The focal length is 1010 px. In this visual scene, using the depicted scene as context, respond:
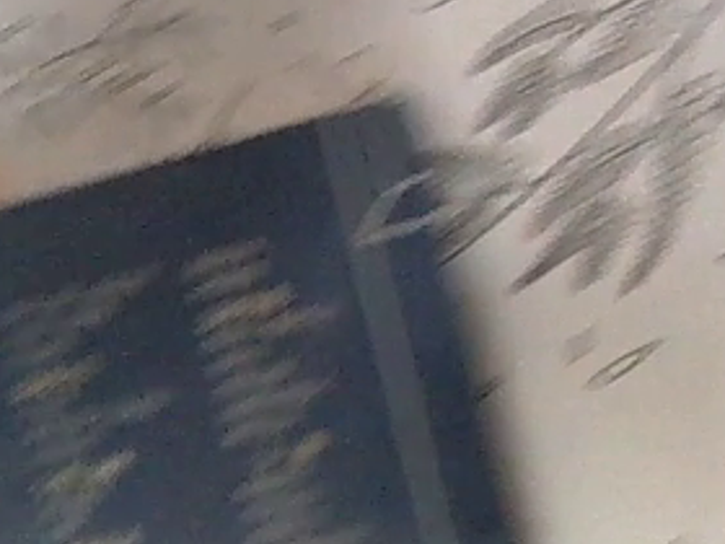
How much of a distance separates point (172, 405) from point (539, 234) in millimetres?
55

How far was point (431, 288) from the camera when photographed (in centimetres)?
13.7

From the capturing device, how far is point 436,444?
0.133 m

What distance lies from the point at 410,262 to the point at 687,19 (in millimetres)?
48

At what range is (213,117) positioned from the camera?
0.149 meters

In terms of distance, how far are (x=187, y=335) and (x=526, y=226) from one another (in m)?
0.048

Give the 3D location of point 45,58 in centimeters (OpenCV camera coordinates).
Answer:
(-5.0, -3.4, 15.6)

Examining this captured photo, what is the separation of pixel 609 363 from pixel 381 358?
0.100 feet

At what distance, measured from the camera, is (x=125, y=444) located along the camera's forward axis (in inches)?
5.38

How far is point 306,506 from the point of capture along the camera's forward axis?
13.4 centimetres

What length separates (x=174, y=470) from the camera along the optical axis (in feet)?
0.446

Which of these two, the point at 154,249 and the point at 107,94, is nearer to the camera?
the point at 154,249

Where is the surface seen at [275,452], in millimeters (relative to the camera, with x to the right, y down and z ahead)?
(-12, 24, 134)

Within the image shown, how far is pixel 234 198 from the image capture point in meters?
0.131

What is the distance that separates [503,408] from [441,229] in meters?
0.026

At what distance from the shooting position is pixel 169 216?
131 mm

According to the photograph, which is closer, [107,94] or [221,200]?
[221,200]

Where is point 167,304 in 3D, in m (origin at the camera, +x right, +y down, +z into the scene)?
(-0.026, 0.004, 0.134)

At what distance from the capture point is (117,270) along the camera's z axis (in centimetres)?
13.4
